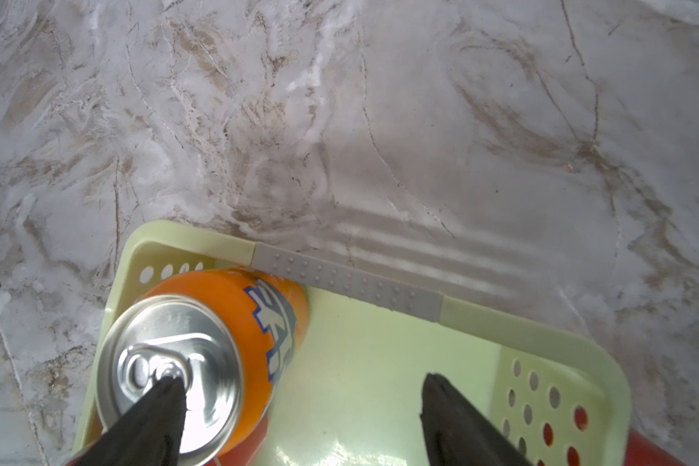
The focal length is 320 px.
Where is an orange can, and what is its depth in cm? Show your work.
Pixel: (200, 350)
Opposite edges: (120, 317), (271, 395)
Span in pixels = √((271 − 120)² + (395 − 317)²) = 170 px
Physical span ≈ 6.2 cm
Distance from the camera = focal length × physical span / span in pixels = 320 × 6.2 / 170 = 11.7 cm
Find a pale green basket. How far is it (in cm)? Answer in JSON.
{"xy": [541, 331], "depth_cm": 11.5}
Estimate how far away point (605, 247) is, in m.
0.185
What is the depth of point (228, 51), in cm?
24.6
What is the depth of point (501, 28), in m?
0.208
